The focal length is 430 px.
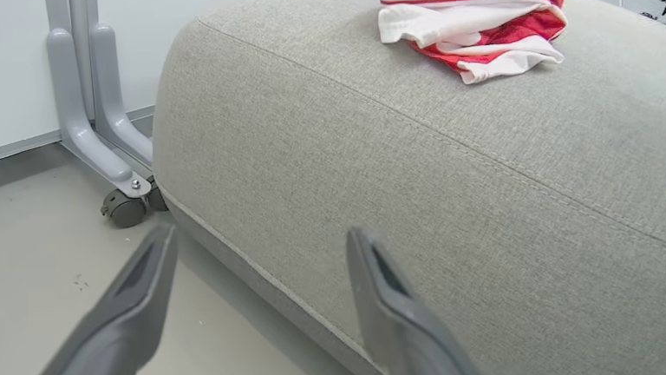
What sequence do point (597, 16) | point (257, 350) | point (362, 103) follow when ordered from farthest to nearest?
1. point (597, 16)
2. point (257, 350)
3. point (362, 103)

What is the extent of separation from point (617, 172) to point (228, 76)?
12.43 inches

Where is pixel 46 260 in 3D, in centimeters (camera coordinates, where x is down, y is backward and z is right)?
(9.7, -50.7, -38.3)

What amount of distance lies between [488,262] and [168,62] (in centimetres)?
37.7

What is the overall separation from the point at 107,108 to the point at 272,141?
42.7 centimetres

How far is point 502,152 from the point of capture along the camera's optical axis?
0.325 metres

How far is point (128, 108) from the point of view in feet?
2.374

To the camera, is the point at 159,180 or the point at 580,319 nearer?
the point at 580,319

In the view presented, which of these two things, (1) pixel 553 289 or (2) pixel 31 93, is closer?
(1) pixel 553 289

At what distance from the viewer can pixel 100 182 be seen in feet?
2.157

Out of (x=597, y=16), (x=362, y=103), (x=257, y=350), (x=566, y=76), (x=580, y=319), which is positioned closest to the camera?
(x=580, y=319)

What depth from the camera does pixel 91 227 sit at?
1.888ft

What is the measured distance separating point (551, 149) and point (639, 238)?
0.249 ft

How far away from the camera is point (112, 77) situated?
647 millimetres

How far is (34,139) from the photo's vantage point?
23.38 inches

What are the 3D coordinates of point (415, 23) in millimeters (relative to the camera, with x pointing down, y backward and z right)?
(-132, -370, 65)

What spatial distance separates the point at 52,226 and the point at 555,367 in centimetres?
61.2

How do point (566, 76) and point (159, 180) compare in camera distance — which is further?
point (159, 180)

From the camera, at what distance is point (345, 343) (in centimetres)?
41.4

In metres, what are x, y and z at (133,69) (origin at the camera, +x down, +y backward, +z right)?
(-0.205, -0.695, -0.340)

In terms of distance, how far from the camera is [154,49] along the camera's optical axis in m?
0.715

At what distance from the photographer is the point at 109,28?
0.616 metres

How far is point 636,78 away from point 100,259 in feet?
2.110
